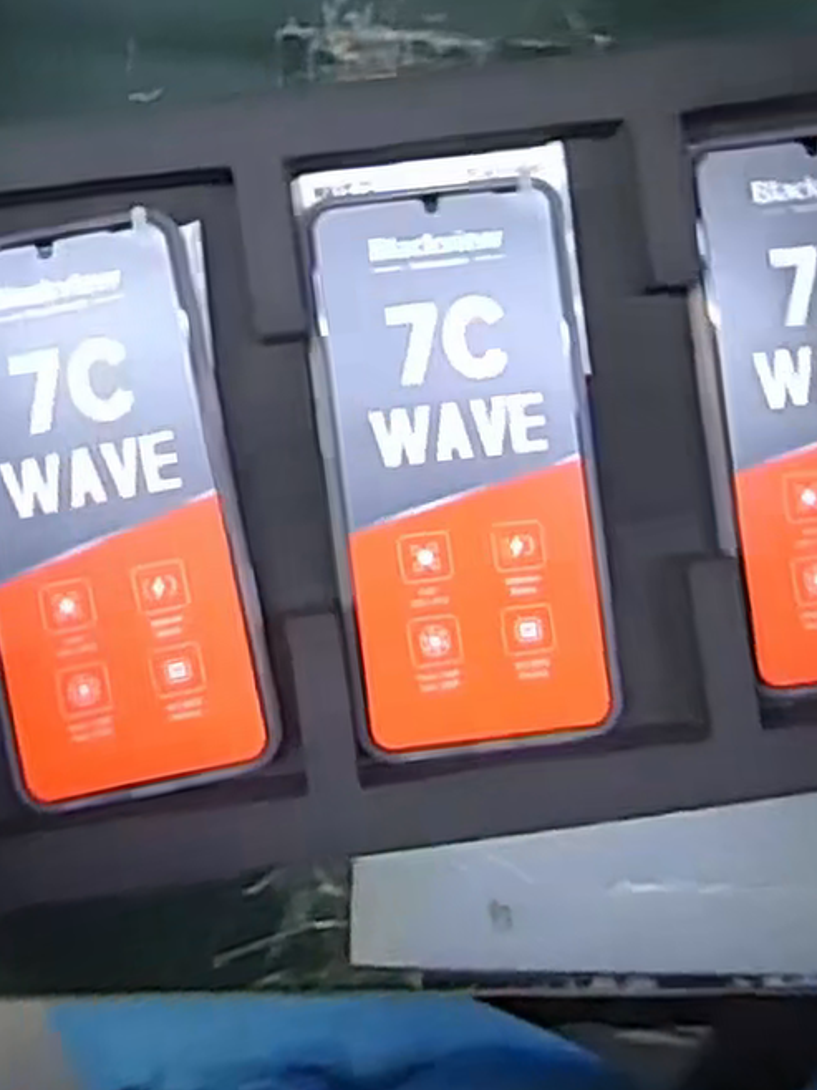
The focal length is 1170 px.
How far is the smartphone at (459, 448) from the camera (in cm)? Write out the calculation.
Edges: (426, 161), (496, 746)
Actual size across the line of sight ≈ 17.2 cm
Size in pixels = √((496 − 426)² + (746 − 161)²) = 589 px
Depth = focal length × actual size / size in pixels = 1170 × 17.2 / 589 = 34.2 cm
